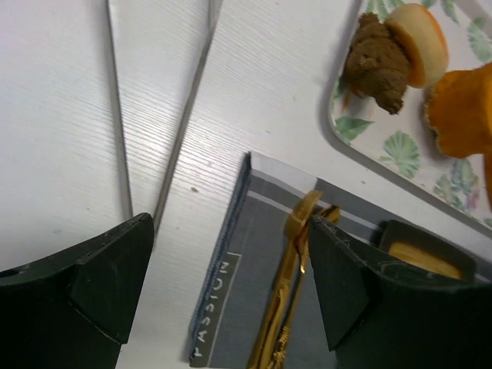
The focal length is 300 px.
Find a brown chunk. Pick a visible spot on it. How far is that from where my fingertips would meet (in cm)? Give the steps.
Where the fingertips would meet: pixel (229, 221), depth ~ 14.9 cm
Brown chunk: pixel (375, 66), depth ~ 31.0 cm
Ahead = object depth - fingertip depth = 31.0 - 14.9 = 16.1 cm
Right of the fingertips ~ 14.6 cm
Down from the fingertips ~ -14.2 cm
Straight-line distance = sqrt(ahead**2 + right**2 + down**2) = sqrt(16.1**2 + 14.6**2 + (-14.2)**2) = 26.0 cm
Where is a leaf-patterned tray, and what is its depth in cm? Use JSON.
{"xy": [400, 154], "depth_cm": 39.7}
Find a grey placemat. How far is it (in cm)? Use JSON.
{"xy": [231, 315], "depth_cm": 29.3}
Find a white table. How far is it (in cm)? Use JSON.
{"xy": [46, 115], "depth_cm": 24.2}
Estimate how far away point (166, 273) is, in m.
0.277
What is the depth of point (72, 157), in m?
0.249
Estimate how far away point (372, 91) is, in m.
0.327
